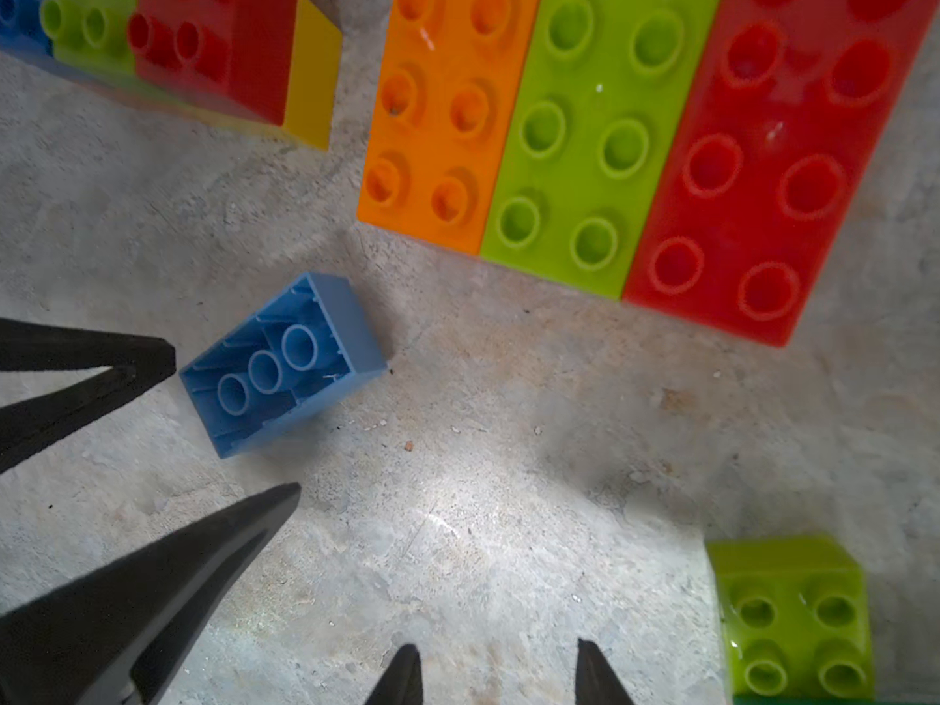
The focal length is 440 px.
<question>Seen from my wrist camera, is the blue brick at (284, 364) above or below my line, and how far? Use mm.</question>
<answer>up 37 mm</answer>
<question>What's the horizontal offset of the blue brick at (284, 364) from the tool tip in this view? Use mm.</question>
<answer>left 69 mm</answer>
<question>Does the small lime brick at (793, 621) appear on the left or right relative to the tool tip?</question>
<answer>right</answer>
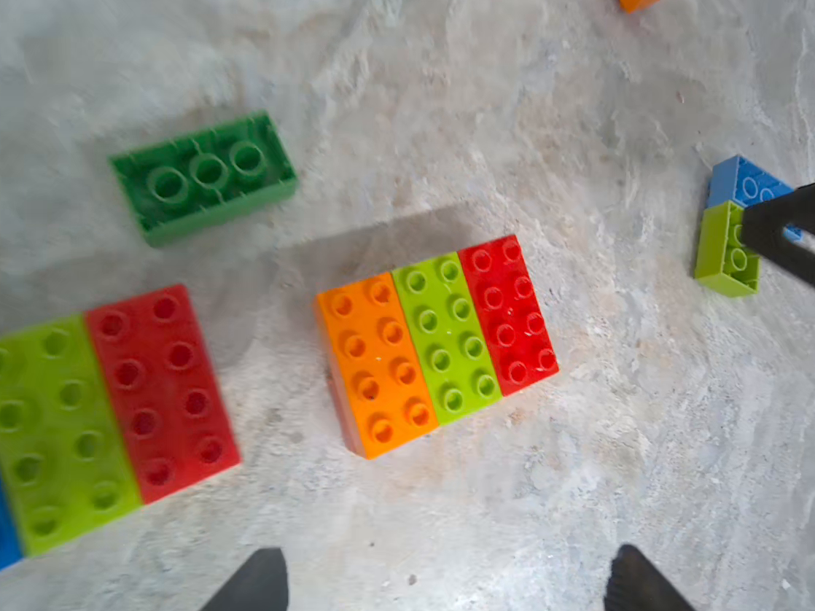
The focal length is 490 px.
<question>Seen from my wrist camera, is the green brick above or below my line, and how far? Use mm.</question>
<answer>up 34 mm</answer>
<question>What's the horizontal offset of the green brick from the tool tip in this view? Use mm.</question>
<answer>left 101 mm</answer>
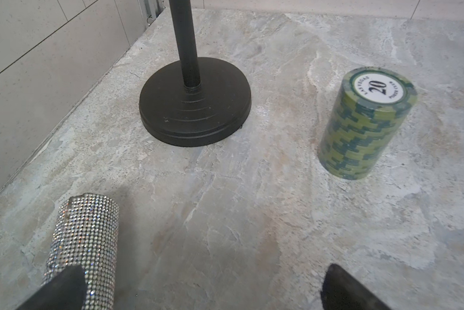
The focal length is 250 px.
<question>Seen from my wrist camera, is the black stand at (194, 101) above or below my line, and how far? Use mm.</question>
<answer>up 3 mm</answer>
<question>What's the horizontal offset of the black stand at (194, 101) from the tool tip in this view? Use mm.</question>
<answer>left 9 mm</answer>
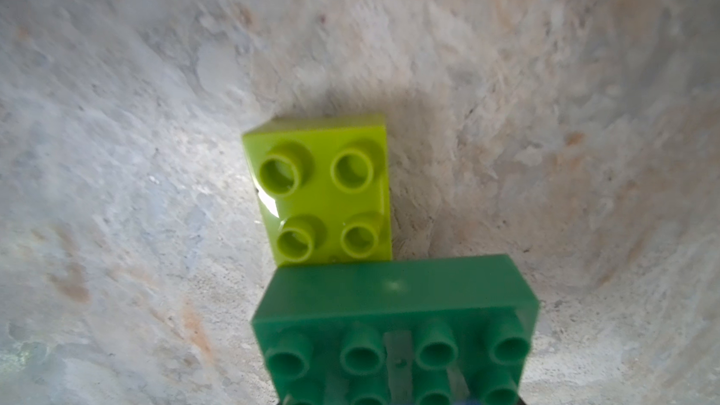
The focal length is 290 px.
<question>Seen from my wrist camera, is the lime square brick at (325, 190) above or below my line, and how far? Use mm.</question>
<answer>up 68 mm</answer>
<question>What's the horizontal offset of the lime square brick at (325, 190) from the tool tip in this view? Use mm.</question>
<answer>left 16 mm</answer>
